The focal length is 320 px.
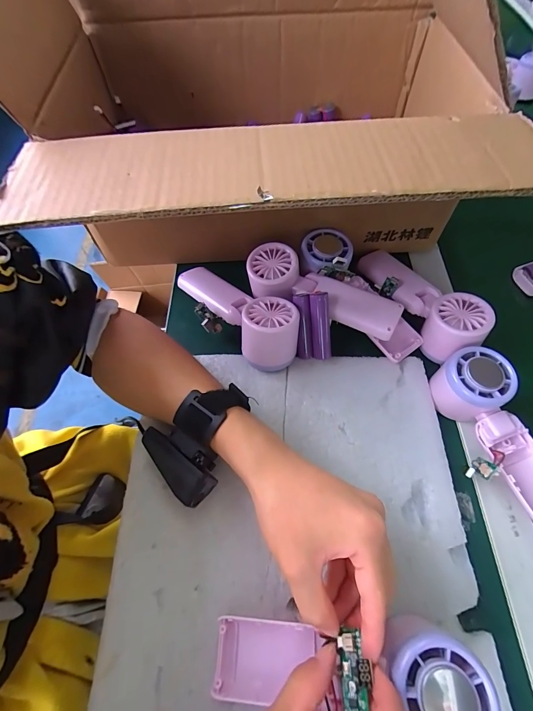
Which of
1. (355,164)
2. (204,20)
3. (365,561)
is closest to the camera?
(365,561)

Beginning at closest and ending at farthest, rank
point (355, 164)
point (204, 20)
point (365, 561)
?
point (365, 561) → point (355, 164) → point (204, 20)

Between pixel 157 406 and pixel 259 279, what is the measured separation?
161 mm

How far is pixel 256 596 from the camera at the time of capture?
247 mm

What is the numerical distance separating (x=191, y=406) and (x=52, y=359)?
0.12 m

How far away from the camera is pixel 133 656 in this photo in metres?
0.23

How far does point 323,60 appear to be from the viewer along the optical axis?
0.42 m

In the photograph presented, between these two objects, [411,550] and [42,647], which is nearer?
[411,550]

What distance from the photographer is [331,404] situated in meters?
0.32

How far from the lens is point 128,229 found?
1.123 ft

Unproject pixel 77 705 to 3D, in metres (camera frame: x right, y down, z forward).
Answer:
(-0.177, 0.327, 0.303)

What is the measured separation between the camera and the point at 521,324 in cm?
51.3

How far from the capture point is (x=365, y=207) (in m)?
0.34

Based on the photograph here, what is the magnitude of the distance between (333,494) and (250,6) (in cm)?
51.6

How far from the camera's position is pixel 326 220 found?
34.7 centimetres

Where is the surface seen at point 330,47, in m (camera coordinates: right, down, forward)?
(0.080, -0.384, 0.406)

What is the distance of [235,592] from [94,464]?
0.858ft

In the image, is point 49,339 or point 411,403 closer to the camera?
point 49,339

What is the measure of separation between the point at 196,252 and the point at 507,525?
0.41 m

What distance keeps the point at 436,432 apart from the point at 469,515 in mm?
71

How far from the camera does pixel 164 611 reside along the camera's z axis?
0.24 m

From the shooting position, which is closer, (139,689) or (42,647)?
(139,689)

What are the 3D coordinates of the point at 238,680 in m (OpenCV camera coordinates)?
(-0.019, 0.218, 0.218)
